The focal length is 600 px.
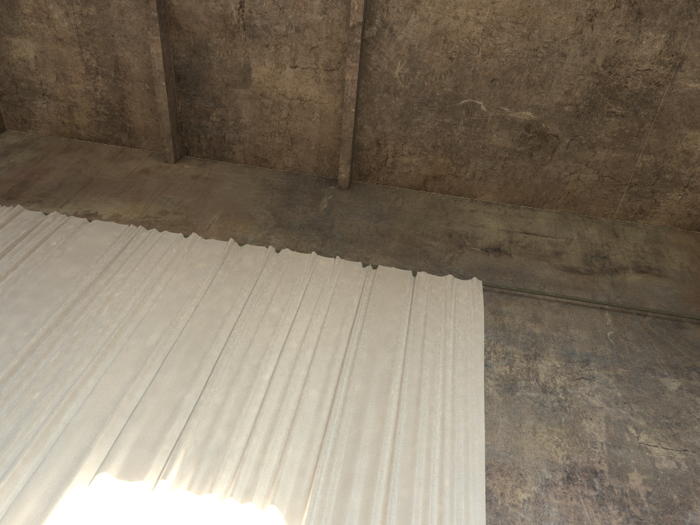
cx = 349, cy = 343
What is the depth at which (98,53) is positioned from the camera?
10208 millimetres

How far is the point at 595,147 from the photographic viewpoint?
9.88 metres

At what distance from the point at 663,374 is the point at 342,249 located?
4702 millimetres

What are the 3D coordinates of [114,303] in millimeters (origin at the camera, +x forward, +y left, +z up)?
(7434, 2914, 493)

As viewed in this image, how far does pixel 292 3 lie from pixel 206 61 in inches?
69.9

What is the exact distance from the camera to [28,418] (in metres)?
5.92

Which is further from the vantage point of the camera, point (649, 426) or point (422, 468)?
point (649, 426)

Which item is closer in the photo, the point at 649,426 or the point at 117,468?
the point at 117,468

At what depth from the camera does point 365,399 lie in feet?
21.4

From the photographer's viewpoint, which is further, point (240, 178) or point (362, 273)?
point (240, 178)

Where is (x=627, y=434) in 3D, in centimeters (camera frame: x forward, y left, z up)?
(668, -308, -101)

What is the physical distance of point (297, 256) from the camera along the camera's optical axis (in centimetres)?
856

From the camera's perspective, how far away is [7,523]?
5.05m

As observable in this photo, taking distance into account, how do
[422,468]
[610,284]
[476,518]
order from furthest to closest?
[610,284] > [422,468] > [476,518]

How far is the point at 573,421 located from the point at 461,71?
5878 mm

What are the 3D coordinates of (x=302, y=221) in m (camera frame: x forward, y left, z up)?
(9.67, 0.76, 1.96)

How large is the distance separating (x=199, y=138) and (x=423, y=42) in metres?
4.28

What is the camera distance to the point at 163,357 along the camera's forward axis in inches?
269

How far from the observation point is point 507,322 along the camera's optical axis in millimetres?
8059

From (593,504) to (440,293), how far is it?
11.2ft

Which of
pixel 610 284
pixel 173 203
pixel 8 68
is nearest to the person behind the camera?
pixel 610 284

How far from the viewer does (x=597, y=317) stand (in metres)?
8.33

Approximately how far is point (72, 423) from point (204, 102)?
6738 mm
